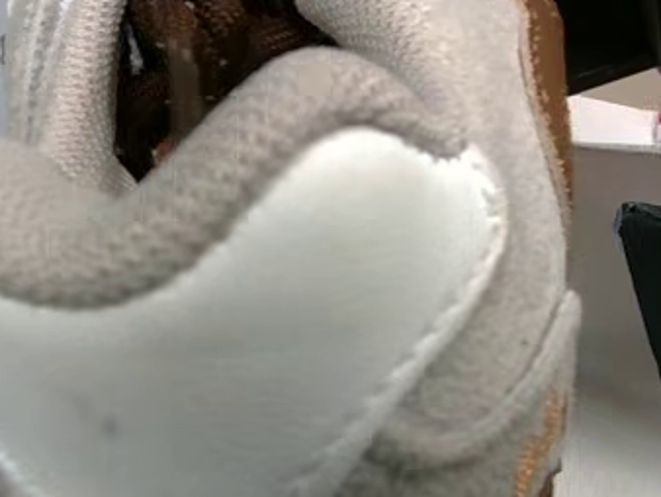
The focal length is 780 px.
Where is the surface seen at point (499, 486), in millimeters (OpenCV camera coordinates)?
(14, 20, 66)

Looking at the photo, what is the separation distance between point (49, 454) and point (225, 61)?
0.037 metres

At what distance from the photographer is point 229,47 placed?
69 millimetres

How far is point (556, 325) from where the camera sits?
6.8cm

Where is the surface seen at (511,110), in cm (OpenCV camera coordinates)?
(1.5, -1.2, 6.7)

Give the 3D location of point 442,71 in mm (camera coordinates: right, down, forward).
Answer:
(9, -14, 62)

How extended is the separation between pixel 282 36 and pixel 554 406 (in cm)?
4.1

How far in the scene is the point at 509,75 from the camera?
0.068 meters

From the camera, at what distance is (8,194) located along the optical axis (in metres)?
0.058

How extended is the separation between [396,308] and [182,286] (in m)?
0.016

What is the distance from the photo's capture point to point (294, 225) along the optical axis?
0.055 metres

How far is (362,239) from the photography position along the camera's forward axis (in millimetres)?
57

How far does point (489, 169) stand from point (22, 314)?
0.037m

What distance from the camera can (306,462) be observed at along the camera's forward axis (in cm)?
6.0

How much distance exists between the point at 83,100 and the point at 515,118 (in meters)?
0.040

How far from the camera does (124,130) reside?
7.3 centimetres

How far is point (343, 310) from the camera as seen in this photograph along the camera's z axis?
5.8cm
